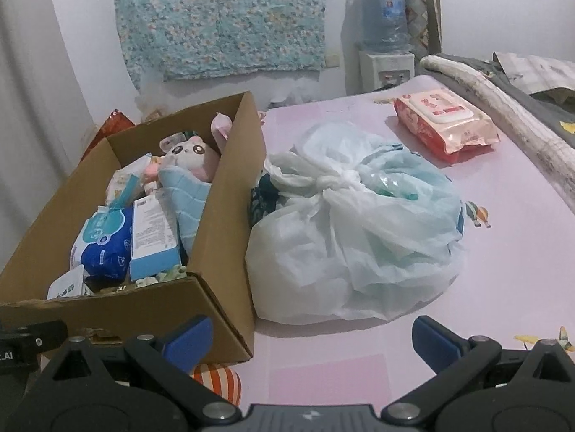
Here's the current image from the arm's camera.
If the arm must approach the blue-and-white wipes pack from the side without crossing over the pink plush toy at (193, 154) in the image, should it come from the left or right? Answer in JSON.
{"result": "left"}

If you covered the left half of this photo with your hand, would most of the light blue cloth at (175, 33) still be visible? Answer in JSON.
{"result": "no"}

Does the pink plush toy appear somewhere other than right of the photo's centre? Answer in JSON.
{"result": "yes"}

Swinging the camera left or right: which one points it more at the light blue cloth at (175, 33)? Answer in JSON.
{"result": "left"}

